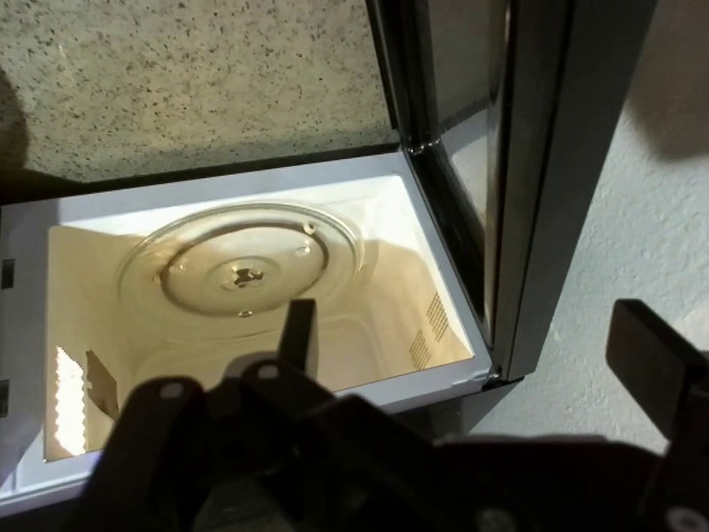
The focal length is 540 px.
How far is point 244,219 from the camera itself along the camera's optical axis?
1.765 ft

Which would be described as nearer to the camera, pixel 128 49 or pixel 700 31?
pixel 700 31

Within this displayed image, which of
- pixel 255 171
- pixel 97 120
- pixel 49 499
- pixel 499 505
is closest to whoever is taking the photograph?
pixel 499 505

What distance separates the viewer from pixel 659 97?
0.982ft

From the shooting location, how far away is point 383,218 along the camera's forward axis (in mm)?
599

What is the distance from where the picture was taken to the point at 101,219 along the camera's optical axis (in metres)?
0.479

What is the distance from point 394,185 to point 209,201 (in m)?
0.182

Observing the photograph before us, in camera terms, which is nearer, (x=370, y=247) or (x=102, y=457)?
(x=102, y=457)

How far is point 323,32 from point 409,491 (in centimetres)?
43.4

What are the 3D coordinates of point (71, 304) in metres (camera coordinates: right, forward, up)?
(-0.250, 0.483, -0.034)

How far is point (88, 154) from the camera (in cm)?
48.3

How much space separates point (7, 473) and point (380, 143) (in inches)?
16.73

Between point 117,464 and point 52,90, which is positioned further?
point 52,90

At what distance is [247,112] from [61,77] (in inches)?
5.80

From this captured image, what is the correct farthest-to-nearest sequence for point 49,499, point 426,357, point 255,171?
point 426,357 > point 255,171 > point 49,499

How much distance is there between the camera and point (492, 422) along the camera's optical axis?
583mm

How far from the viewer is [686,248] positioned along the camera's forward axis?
0.995 feet

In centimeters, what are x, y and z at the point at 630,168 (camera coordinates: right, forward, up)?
(17.0, 33.1, 6.0)

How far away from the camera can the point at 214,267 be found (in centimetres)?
59.1

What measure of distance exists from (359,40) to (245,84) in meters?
0.104

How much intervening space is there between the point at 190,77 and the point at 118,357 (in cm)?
33.4

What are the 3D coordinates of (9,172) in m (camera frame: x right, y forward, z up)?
(-0.299, 0.476, 0.081)

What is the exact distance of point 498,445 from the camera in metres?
0.095
